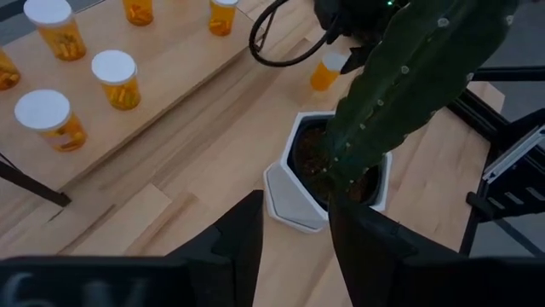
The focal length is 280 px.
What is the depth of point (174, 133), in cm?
41.6
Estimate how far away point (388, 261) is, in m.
0.063
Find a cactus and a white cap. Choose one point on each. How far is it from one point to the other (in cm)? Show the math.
Cactus: pixel (445, 33), depth ≈ 15.3 cm
White cap: pixel (43, 107), depth ≈ 27.1 cm
Difference across the image ≈ 32.7 cm
Depth difference = 27.1 - 15.3 = 11.8 cm
Distance = sqrt(difference across the image^2 + depth difference^2) = sqrt(32.7^2 + 11.8^2) = 34.8 cm
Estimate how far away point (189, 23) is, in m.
0.450
